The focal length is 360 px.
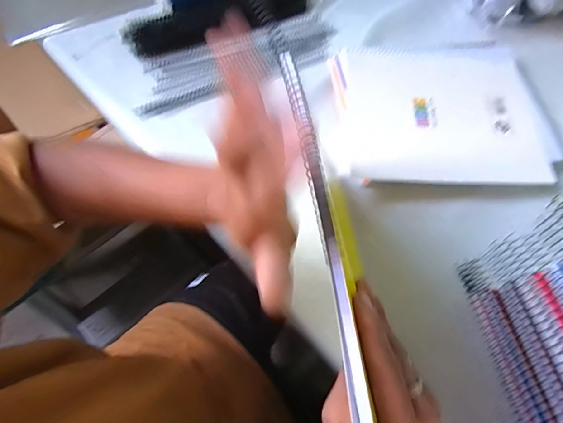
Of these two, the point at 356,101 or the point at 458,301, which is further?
the point at 356,101

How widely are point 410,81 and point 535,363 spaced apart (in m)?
0.353

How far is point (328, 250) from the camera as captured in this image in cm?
21.1

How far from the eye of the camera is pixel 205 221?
272mm

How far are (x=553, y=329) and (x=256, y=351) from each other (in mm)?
383

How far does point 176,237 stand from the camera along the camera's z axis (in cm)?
130.4

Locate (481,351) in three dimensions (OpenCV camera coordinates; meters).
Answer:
(0.201, 0.139, 0.355)

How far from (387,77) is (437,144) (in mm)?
117

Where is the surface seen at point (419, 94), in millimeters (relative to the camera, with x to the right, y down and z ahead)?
(184, -155, 464)

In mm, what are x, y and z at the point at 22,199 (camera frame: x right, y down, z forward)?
(-175, -9, 257)

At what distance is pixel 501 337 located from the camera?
0.334 m

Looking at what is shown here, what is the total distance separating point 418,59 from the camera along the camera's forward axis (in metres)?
0.488

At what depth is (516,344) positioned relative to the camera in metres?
0.319

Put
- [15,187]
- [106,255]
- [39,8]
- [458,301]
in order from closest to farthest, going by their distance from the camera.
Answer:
[15,187] → [458,301] → [39,8] → [106,255]

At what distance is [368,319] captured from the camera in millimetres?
198

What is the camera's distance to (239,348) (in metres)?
0.510

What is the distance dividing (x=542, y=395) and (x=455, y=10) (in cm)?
57.2

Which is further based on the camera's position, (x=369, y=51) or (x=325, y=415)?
(x=369, y=51)

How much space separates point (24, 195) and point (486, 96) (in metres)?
0.521

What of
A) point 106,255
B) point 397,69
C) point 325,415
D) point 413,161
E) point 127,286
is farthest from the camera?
point 106,255

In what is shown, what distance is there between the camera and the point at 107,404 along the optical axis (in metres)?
0.247

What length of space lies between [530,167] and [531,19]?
0.295 metres

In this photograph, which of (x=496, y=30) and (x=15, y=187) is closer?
(x=15, y=187)
